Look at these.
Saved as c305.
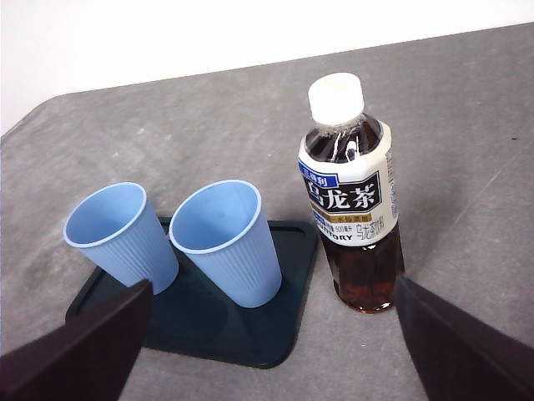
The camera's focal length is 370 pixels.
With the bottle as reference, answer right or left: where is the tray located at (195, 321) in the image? left
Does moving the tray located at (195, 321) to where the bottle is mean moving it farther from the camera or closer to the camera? closer
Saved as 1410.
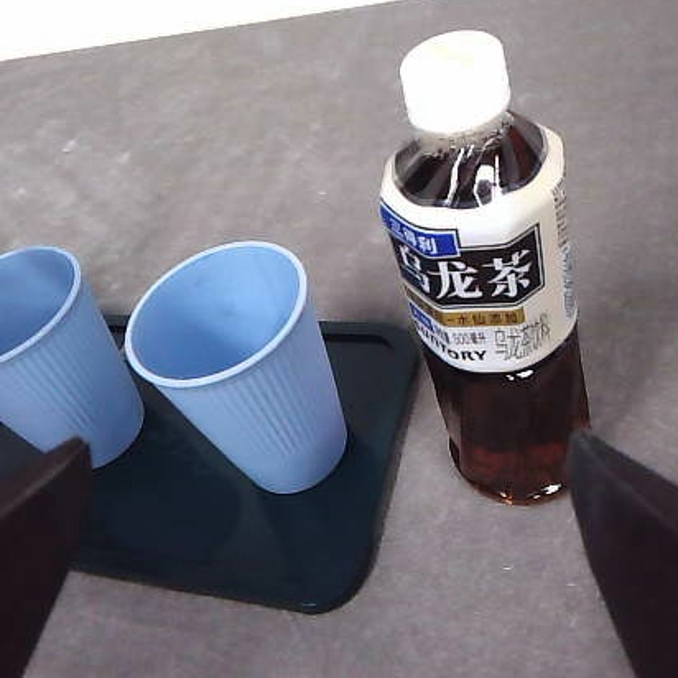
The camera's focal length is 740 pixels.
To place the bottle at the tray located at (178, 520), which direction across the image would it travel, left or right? left
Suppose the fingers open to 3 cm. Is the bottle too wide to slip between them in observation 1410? yes
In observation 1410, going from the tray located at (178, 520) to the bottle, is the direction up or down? up
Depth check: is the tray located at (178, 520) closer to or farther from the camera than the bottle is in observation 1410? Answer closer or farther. farther
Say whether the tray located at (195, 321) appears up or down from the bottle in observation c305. down
